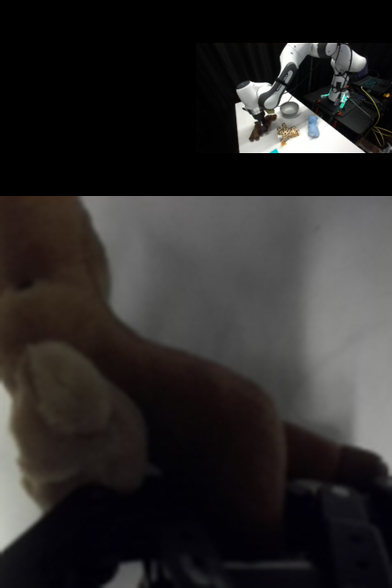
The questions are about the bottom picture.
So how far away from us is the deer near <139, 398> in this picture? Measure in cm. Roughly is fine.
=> 11cm
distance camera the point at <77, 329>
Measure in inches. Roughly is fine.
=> 4in
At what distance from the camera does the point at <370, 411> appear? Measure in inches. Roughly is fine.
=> 7in
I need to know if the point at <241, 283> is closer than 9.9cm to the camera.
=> No
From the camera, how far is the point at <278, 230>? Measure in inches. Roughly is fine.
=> 6in
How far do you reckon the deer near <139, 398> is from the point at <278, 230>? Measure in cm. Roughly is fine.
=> 9cm
